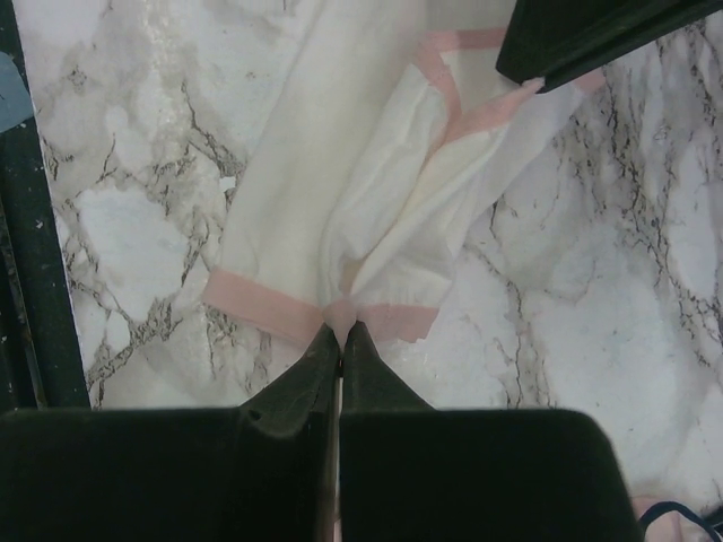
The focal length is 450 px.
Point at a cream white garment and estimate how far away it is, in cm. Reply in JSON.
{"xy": [398, 134], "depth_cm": 13.7}
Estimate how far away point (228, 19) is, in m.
0.182
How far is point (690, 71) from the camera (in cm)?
20.6
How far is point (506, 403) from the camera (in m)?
0.215
